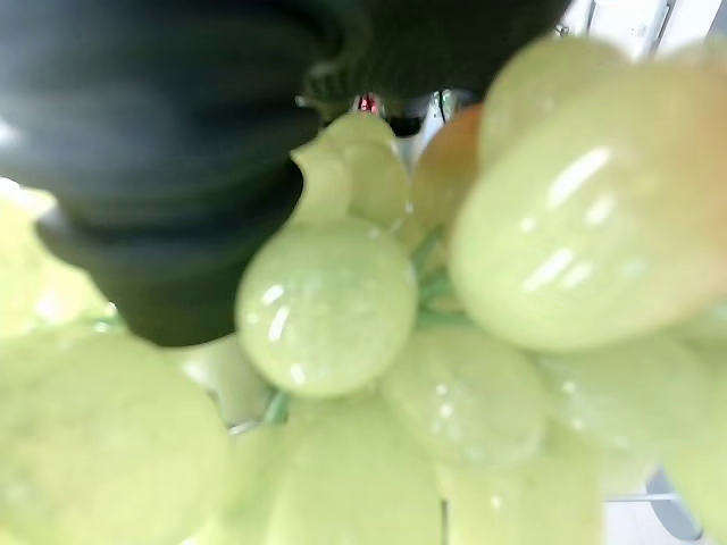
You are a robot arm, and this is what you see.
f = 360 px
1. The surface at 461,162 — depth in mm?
72 millimetres
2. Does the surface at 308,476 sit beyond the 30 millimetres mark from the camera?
Yes
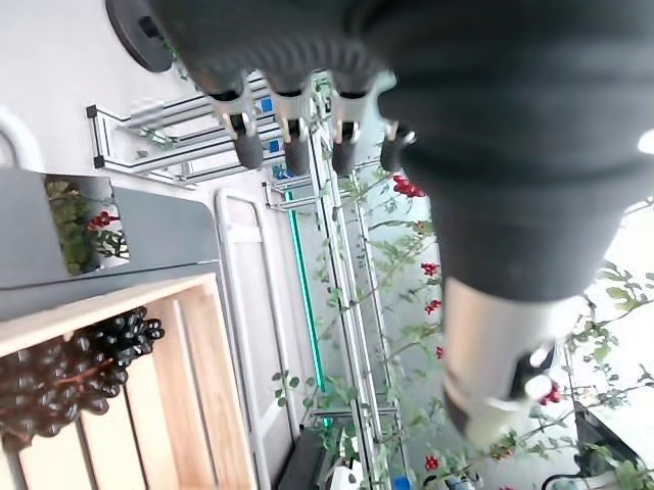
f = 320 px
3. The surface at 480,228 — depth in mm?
68 millimetres
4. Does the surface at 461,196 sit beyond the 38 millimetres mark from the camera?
Yes
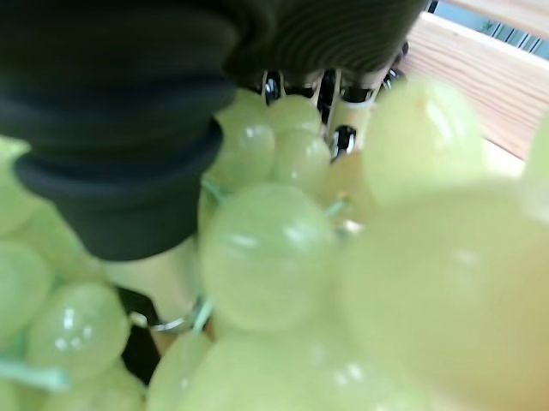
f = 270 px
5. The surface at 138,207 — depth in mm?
67 millimetres
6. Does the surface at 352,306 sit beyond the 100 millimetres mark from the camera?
No
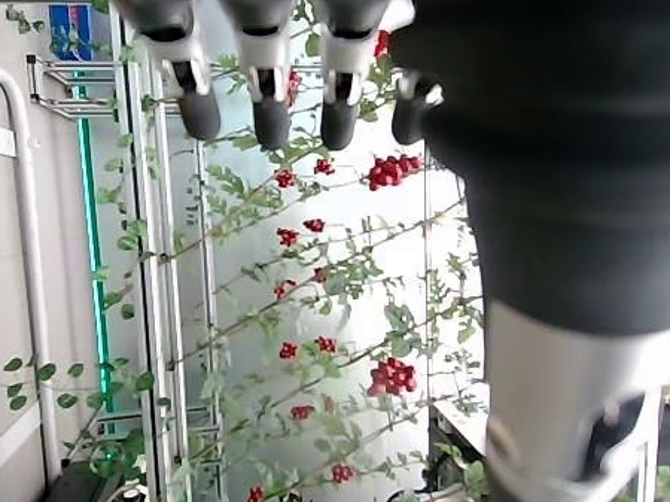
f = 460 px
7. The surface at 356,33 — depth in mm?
142 millimetres
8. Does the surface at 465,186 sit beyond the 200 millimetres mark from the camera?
No
